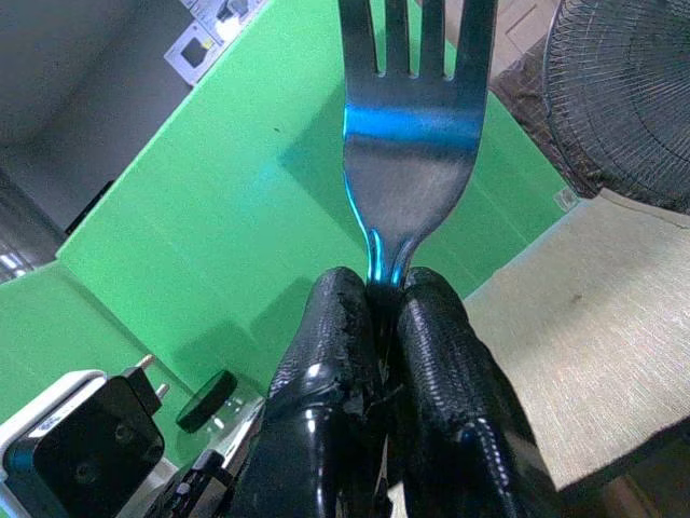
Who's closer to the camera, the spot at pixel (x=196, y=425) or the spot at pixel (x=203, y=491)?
The spot at pixel (x=203, y=491).
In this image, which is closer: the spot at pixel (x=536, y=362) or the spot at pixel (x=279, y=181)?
The spot at pixel (x=536, y=362).
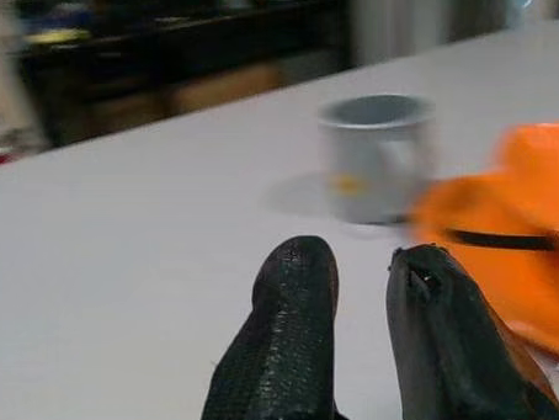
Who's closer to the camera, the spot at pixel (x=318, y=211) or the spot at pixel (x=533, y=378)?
The spot at pixel (x=533, y=378).
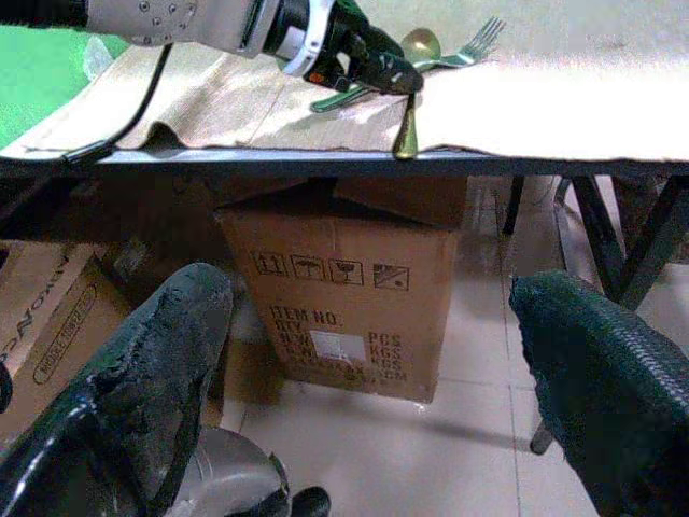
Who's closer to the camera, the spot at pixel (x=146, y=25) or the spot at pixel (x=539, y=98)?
The spot at pixel (x=146, y=25).
